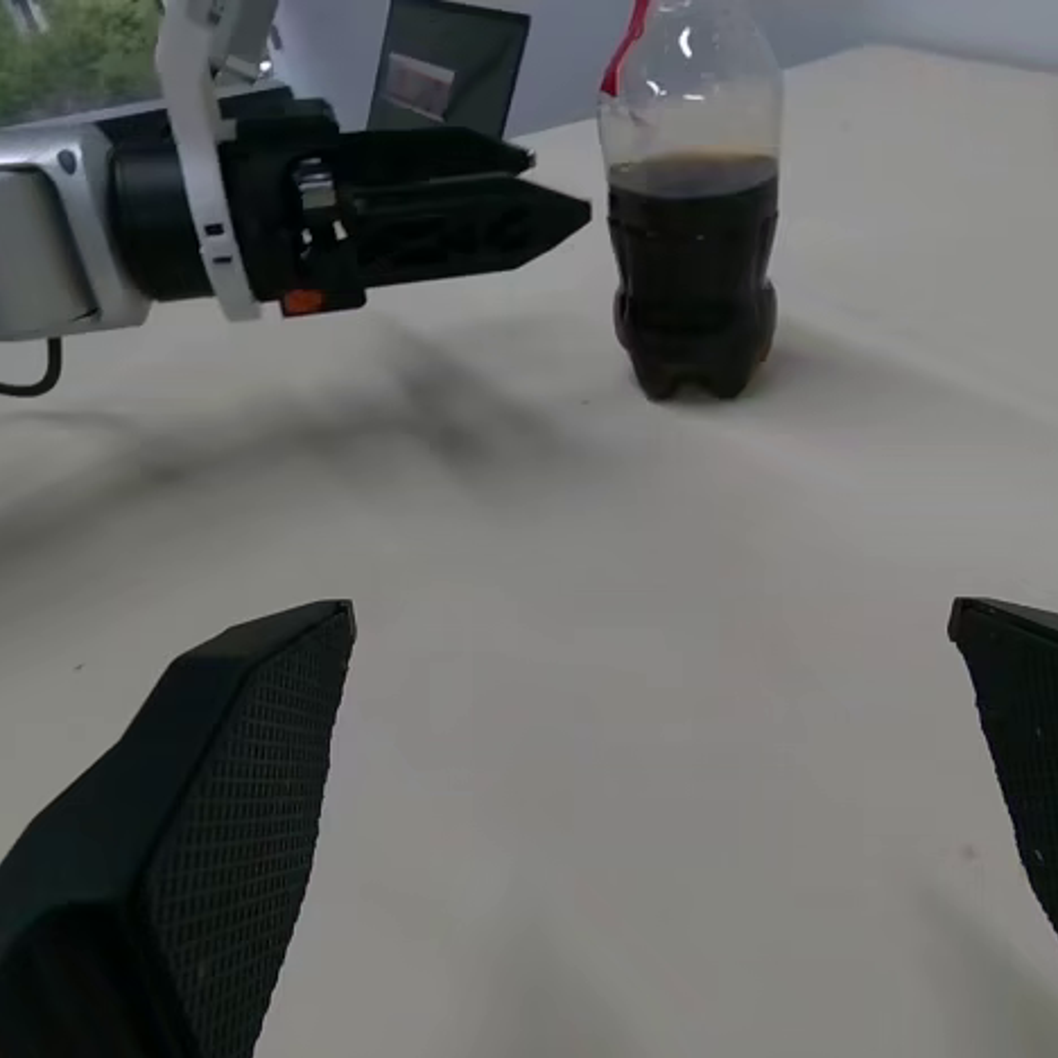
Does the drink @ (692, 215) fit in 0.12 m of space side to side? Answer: yes
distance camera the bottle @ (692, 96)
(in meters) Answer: I'd estimate 0.268 m.
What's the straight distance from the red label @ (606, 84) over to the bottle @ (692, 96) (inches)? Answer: ~1.1 in
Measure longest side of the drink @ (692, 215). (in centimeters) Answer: Maybe 8.1 cm.
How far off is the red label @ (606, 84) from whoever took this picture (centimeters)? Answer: Looks like 27.4 cm.
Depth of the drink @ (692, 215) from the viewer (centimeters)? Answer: 27.9 cm, roughly.
